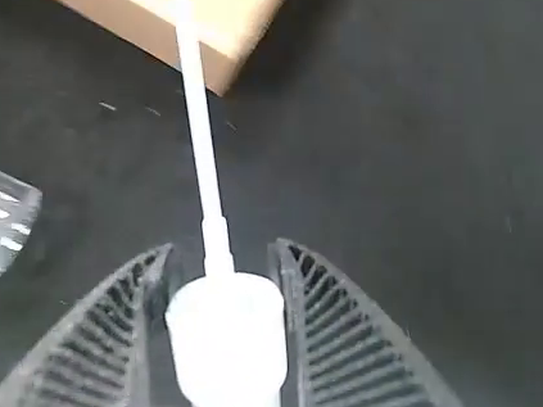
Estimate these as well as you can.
Say the depth of the spot at 3,118. Measure in mm.
Answer: 260 millimetres
For my depth test, please say which of the spot at 213,306 and the spot at 276,10 is the farther object.
Answer: the spot at 276,10
What's the distance to the spot at 524,360 from the camera position in mm?
Answer: 295 millimetres
